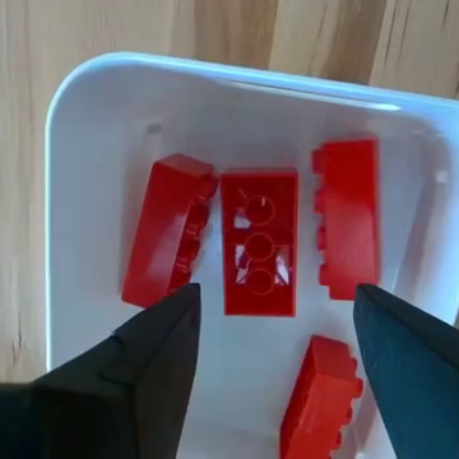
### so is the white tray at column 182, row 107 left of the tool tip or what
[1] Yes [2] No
1

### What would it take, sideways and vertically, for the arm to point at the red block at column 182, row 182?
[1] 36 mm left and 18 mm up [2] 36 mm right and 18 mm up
1

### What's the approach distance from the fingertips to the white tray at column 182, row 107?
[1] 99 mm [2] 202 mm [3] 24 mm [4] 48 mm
1

